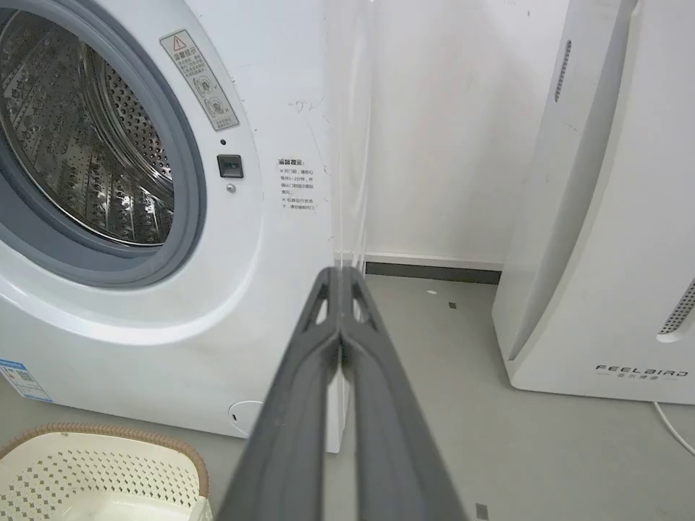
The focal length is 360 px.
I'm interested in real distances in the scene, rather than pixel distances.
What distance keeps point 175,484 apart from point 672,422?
2.696 feet

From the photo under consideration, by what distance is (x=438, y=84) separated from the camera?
71.8 centimetres

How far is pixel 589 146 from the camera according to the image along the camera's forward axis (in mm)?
446

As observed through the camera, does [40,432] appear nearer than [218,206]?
No

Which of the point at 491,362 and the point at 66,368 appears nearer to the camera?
the point at 66,368

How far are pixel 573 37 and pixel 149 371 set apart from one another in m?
0.751

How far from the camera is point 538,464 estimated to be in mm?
575

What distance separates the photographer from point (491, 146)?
768 millimetres

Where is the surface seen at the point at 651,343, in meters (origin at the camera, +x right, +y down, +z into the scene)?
(0.469, 0.128, 0.552)

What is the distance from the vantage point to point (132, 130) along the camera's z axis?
69.4 cm

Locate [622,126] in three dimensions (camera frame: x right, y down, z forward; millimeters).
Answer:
(305, -148, 396)

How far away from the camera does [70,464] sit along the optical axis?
1.594ft

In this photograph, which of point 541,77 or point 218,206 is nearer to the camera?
point 218,206

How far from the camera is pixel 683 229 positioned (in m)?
0.440

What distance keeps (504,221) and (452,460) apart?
1.760 ft

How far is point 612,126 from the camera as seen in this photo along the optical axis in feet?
1.346

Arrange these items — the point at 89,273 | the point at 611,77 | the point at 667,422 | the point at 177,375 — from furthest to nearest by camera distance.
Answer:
the point at 667,422 → the point at 177,375 → the point at 89,273 → the point at 611,77

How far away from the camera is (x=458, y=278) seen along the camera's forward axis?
3.129 ft

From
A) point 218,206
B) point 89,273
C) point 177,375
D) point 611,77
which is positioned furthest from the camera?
point 177,375

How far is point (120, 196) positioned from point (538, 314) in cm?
80.5

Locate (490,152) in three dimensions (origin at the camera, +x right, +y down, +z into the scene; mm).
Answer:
(307, -234, 775)

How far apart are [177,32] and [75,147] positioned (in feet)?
1.782

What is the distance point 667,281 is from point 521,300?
20.1 cm
